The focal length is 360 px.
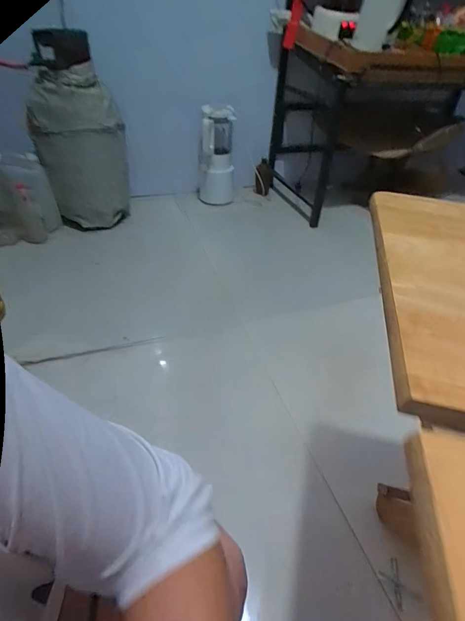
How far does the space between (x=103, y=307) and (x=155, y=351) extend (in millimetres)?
773

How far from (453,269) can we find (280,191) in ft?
6.091

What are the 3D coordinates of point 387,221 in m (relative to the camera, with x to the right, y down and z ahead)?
(0.189, -0.109, 0.444)

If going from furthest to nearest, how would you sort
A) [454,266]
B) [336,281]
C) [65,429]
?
1. [336,281]
2. [454,266]
3. [65,429]

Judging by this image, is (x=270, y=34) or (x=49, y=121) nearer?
(x=49, y=121)

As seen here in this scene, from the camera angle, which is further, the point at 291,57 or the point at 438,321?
the point at 291,57

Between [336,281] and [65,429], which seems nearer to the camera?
[65,429]

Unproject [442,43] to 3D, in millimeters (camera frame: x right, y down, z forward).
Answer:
(922, -1172, 1596)

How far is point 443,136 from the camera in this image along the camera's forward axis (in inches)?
64.81

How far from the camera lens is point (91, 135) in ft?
5.054

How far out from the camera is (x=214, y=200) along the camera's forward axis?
2.086 meters

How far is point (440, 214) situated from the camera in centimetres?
46.8

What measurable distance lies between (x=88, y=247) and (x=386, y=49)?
5.192ft

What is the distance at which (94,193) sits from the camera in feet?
5.612

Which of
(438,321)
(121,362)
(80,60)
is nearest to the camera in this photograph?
(438,321)

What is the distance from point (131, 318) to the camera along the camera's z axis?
70.59 inches

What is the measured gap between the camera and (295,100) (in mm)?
1891

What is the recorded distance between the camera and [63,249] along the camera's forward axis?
5.622ft

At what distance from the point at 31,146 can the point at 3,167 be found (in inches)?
6.39

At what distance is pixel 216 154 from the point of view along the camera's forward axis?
6.342ft

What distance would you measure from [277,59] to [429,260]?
6.772 feet

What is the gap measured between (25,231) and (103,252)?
1.116 feet

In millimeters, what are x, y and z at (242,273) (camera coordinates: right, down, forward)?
(62, -228, 2222)
